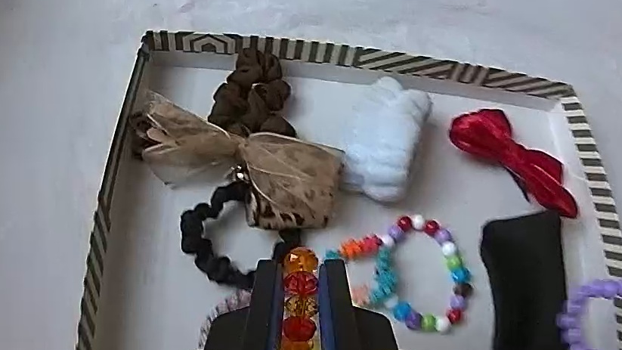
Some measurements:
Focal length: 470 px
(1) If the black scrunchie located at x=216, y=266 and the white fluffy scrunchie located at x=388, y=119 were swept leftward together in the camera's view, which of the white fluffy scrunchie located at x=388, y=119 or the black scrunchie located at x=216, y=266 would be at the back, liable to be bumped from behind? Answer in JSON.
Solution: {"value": "the white fluffy scrunchie"}
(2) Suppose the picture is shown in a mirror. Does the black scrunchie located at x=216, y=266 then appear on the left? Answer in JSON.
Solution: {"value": "no"}
